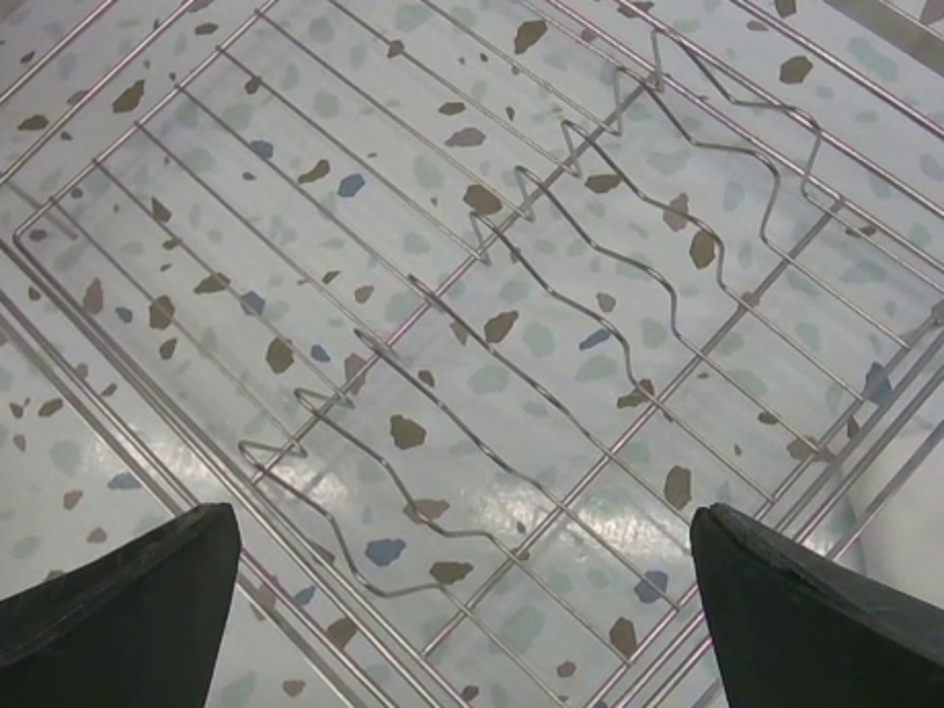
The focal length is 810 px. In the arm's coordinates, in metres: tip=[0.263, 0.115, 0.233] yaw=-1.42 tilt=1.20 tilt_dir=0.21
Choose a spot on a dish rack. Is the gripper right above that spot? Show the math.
Dish rack: pixel (477, 249)
Where the gripper would land: (533, 625)
Error right in the picture: about -0.024 m
Error up in the picture: about 0.183 m
Picture right, in the arm's axes = (cos(yaw), sin(yaw)) = (cos(-1.42), sin(-1.42)) = (0.150, -0.989)
Picture up, in the arm's axes = (-sin(yaw), cos(yaw)) = (0.989, 0.150)
Move = error right * picture right + error up * picture up = -0.024 * (0.150, -0.989) + 0.183 * (0.989, 0.150) = (0.177, 0.051) m
Goal = tip + move = (0.263, 0.115) + (0.177, 0.051) = (0.440, 0.166) m
Distance to move = sqrt(0.177^2 + 0.051^2) = 0.184 m
Lined up (within 0.02 m)? 0.184 >= 0.02, so no
